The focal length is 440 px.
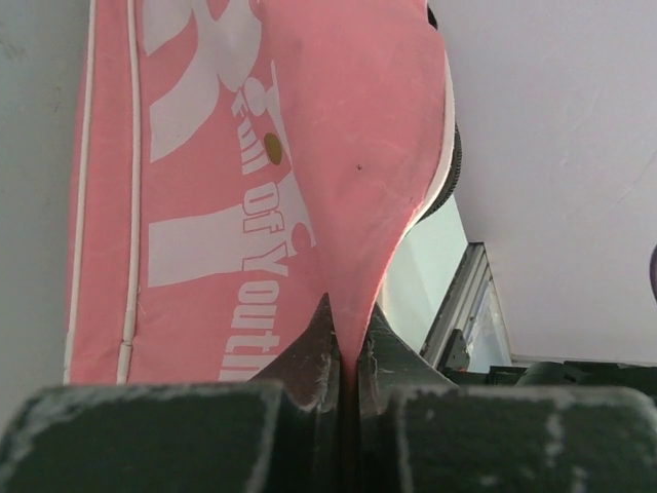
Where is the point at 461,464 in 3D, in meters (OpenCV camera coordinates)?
(0.009, 0.015, 0.030)

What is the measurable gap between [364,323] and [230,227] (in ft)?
0.374

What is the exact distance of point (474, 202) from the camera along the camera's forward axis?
2.514ft

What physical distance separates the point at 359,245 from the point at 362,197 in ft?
0.046

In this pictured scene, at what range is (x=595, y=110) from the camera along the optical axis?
1.973ft

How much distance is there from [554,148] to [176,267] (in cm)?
63.1

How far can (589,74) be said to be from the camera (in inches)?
22.89

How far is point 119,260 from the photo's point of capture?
0.224m

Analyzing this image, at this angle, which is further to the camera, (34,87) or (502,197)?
(502,197)

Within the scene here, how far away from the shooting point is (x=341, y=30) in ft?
0.442

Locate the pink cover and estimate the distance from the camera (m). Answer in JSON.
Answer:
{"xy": [227, 154], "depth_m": 0.211}

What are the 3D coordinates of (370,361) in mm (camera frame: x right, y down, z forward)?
(8, 23, 88)

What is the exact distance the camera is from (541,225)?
28.86 inches

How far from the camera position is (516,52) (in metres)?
0.608

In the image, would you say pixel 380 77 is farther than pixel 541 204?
No

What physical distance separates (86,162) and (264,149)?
10.5cm

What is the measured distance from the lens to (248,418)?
0.033 metres
